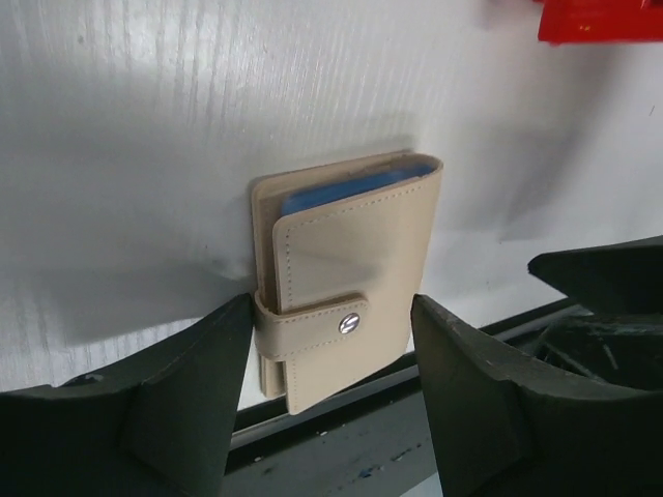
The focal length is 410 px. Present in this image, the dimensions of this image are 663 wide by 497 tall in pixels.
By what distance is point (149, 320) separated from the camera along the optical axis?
0.427 ft

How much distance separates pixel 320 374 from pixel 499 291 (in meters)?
0.164

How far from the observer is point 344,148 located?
14.3 cm

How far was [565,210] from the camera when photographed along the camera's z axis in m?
0.285

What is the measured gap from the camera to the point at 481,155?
0.636 ft

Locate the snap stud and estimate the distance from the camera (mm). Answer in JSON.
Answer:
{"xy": [349, 324], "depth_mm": 165}

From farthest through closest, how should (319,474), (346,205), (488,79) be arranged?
1. (319,474)
2. (488,79)
3. (346,205)

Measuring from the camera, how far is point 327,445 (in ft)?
0.772

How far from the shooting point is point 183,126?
0.355ft

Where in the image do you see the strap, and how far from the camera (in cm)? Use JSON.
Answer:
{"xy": [300, 323], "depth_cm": 14.8}

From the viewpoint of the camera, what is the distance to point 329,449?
9.42 inches

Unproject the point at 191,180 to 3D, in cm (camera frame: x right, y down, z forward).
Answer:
(-3.9, -2.3, 11.7)

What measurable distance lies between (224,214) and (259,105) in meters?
0.035

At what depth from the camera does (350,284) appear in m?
0.156

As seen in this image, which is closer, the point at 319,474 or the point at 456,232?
the point at 456,232

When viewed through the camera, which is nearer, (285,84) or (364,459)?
(285,84)

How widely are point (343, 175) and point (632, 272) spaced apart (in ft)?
0.576

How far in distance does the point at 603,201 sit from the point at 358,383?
0.834 ft

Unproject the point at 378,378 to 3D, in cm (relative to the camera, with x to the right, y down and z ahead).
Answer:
(3.1, 7.1, 24.3)
